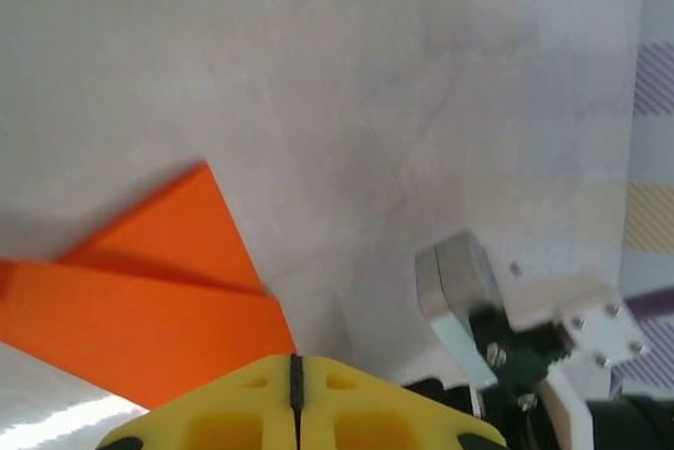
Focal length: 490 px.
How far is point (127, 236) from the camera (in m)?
0.146
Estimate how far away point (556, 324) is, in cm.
13.9
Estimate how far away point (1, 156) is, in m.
0.122
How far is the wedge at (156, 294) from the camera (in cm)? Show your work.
Real span ~ 7.8 cm
Endpoints: (22, 351), (248, 256)
Apparent span = sqrt((248 - 22)**2 + (351 - 256)**2) = 245 px
Distance from the camera = focal length * real span / apparent span = 490 * 7.8 / 245 = 15.6 cm
